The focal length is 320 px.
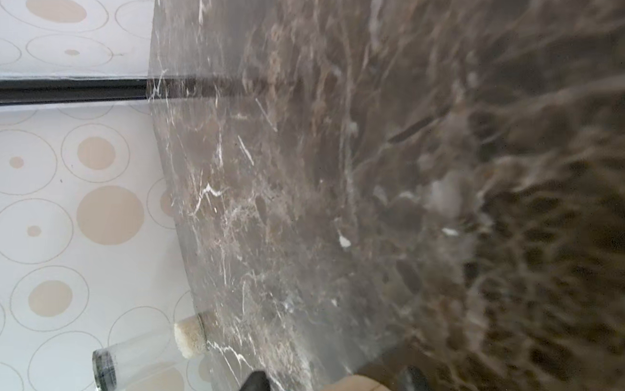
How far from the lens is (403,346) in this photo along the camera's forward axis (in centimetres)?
10.4

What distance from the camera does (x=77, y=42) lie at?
0.499 meters

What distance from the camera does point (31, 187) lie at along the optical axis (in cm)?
58.9

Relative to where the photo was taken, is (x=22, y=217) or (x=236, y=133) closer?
(x=236, y=133)

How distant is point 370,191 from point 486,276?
0.043 m

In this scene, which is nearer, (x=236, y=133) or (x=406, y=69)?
(x=406, y=69)

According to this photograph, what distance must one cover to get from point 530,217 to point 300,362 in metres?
0.165

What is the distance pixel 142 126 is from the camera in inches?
26.59

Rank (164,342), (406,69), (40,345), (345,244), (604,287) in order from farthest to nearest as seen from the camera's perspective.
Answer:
(40,345)
(164,342)
(345,244)
(406,69)
(604,287)

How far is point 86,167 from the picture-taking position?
628mm

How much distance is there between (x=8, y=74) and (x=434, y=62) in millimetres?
715

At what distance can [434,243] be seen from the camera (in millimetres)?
85

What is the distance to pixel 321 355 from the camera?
0.162 metres

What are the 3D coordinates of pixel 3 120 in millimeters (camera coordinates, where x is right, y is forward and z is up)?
(-519, 581, 117)

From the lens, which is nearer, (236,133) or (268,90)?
(268,90)

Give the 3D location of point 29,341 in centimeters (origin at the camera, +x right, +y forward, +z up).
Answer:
(-47.4, 57.0, -23.1)

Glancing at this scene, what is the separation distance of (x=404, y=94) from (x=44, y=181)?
2.334 ft

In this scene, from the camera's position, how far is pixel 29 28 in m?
0.452

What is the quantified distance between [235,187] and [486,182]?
192mm

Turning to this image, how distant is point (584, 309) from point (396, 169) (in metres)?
0.053

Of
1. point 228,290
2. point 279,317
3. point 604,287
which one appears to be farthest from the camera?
point 228,290

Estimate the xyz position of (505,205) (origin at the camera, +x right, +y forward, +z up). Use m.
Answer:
(0.042, 0.066, -0.002)

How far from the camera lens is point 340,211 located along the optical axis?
0.123 meters
